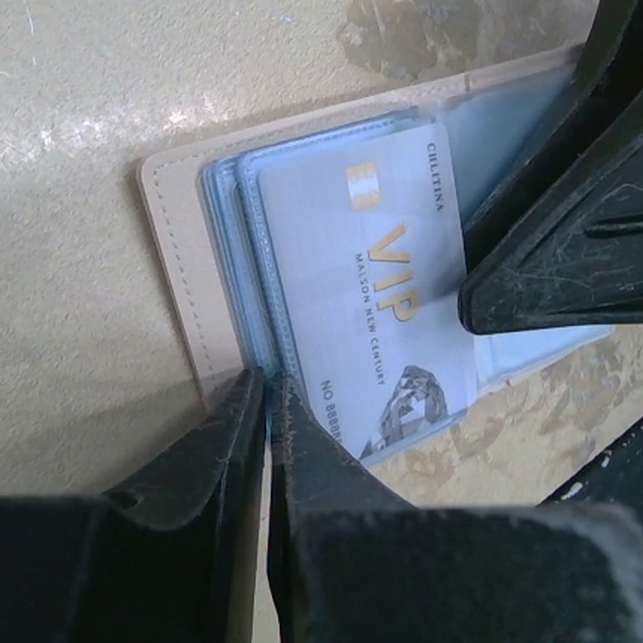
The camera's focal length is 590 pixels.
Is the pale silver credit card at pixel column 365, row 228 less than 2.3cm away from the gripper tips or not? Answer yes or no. no
